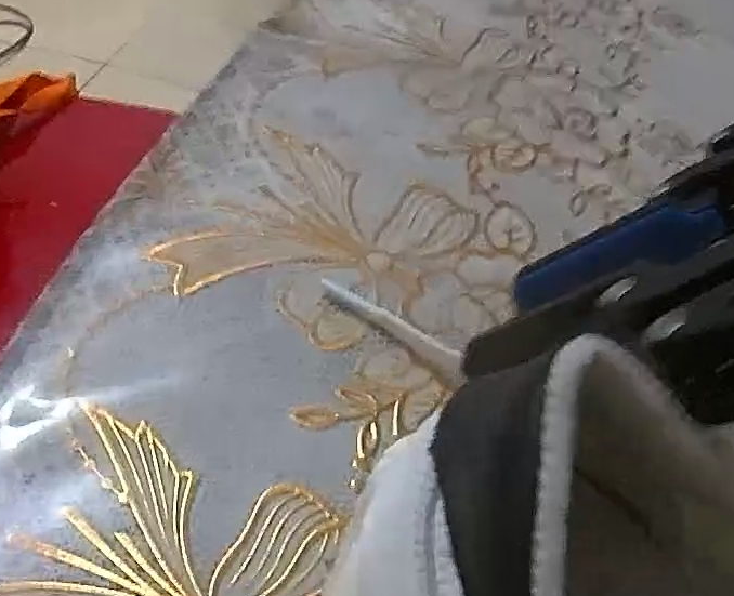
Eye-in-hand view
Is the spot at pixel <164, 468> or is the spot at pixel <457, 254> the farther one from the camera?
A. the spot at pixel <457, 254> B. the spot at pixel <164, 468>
A.

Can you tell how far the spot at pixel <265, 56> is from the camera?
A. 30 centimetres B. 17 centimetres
A.

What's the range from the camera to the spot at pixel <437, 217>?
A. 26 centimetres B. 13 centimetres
A.

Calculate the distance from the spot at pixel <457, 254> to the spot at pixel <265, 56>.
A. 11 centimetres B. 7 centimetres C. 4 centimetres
A.

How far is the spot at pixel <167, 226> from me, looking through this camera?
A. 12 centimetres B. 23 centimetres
B.

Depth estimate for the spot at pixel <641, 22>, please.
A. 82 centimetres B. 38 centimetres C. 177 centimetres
B.

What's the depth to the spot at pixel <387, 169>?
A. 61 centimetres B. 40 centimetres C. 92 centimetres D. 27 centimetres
D.

